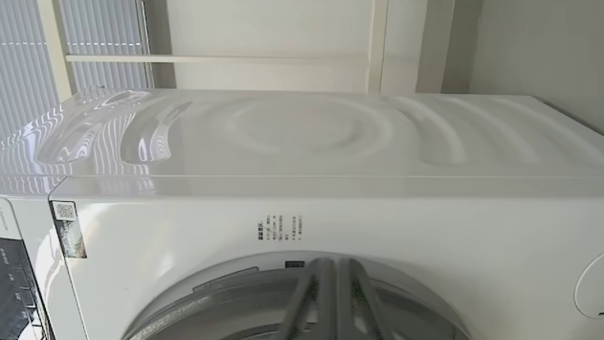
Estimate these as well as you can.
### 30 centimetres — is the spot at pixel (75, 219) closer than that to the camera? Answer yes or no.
No.

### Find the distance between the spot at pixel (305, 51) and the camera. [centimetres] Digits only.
114.4

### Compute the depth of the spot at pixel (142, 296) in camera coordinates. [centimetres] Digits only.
49.7

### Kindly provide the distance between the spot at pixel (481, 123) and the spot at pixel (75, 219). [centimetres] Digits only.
50.8

